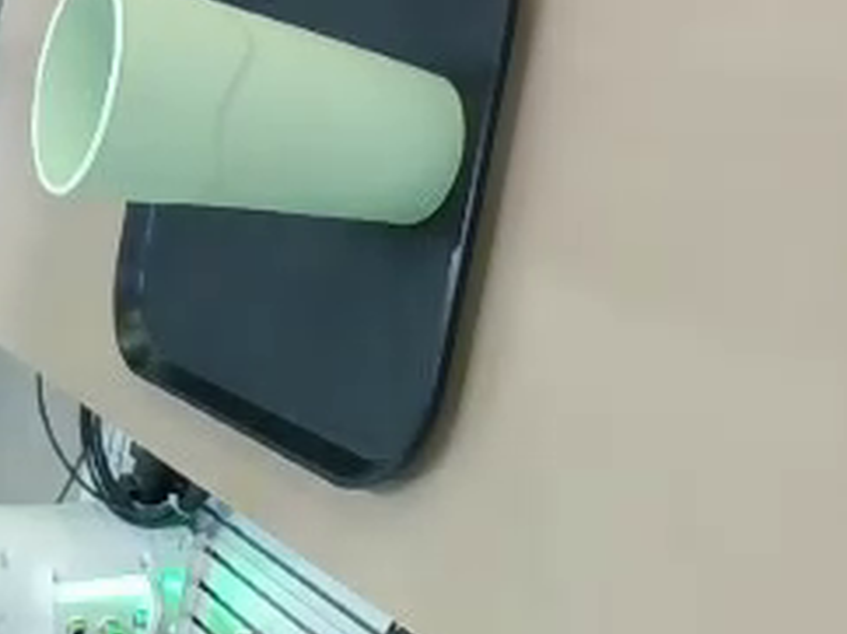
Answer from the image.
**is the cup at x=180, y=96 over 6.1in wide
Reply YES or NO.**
NO

